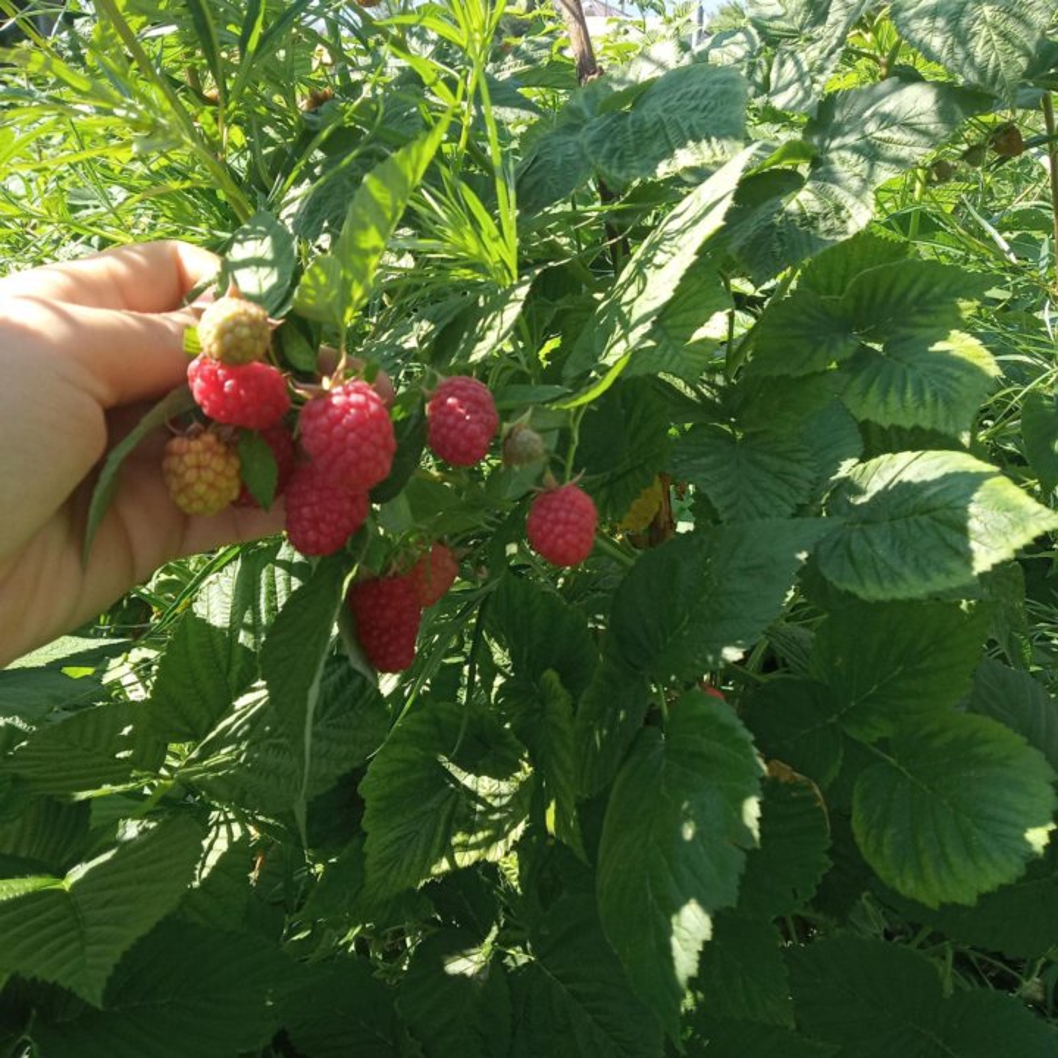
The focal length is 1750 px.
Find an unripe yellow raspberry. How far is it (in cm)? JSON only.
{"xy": [202, 473], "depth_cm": 40.1}
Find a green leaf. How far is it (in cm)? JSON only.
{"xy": [675, 845], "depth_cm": 42.2}
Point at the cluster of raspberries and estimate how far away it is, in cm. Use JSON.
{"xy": [347, 466], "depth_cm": 37.9}
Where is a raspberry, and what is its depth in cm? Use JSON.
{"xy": [350, 435], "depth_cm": 37.9}
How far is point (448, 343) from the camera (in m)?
0.443
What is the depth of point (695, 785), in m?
0.429
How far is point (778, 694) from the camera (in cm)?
50.2
